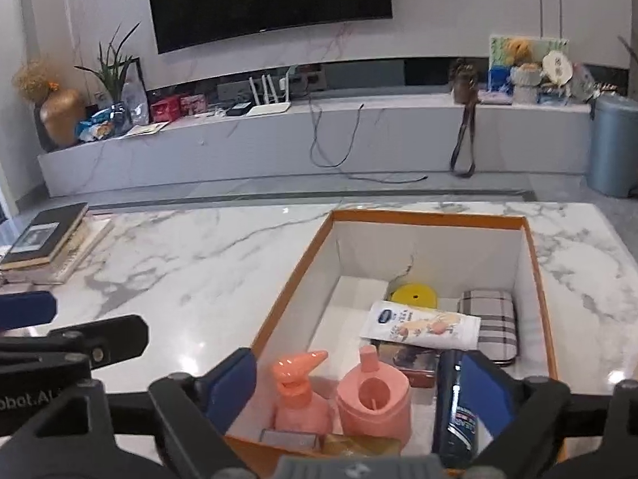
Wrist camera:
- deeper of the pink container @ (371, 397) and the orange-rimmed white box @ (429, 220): The orange-rimmed white box.
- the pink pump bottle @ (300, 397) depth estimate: 0.304 metres.
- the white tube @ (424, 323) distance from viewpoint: 0.404 metres.
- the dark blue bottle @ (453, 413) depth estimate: 0.324 metres.
